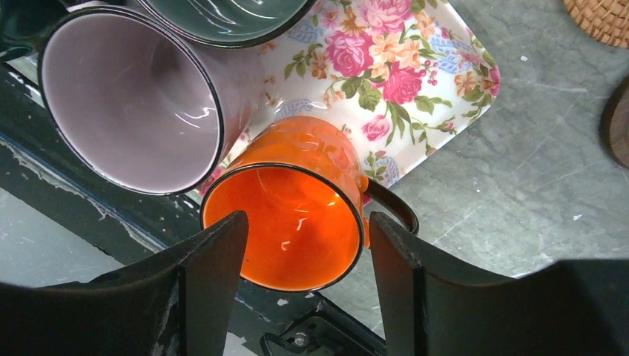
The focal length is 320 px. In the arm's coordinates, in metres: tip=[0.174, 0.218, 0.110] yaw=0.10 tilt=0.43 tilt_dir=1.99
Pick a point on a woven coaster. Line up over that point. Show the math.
Woven coaster: at (601, 15)
Spot straight below the gripper: (333, 140)
Gap right in the picture ≈ 0.152 m
Gap up in the picture ≈ 0.082 m
Picture right, in the arm's axes = (cos(yaw), sin(yaw)) = (cos(0.10), sin(0.10)) = (0.995, 0.100)
Picture up, in the arm's axes = (-sin(yaw), cos(yaw)) = (-0.100, 0.995)
Move = gap right × picture right + gap up × picture up = 0.152 × (0.995, 0.100) + 0.082 × (-0.100, 0.995) = (0.143, 0.097) m
Goal = tip + move = (0.174, 0.218) + (0.143, 0.097) = (0.317, 0.315) m
Distance to move = √(0.143² + 0.097²) = 0.173 m
Lined up already (within 0.02 m)? 0.173 ≥ 0.02, so no
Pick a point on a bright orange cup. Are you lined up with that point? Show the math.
Bright orange cup: at (294, 182)
Spot straight below the gripper: (333, 140)
Gap right in the picture ≈ -0.026 m
Gap up in the picture ≈ -0.028 m
Picture right, in the arm's axes = (cos(yaw), sin(yaw)) = (cos(0.10), sin(0.10)) = (0.995, 0.100)
Picture up, in the arm's axes = (-sin(yaw), cos(yaw)) = (-0.100, 0.995)
Move = gap right × picture right + gap up × picture up = -0.026 × (0.995, 0.100) + (-0.028) × (-0.100, 0.995) = (-0.023, -0.030) m
Goal = tip + move = (0.174, 0.218) + (-0.023, -0.030) = (0.151, 0.188) m
Distance to move = √((-0.023)² + (-0.030)²) = 0.038 m
Lined up (within 0.02 m)? 0.038 ≥ 0.02, so no
